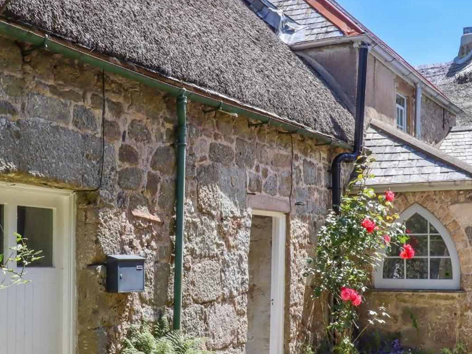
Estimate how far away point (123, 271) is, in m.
5.30
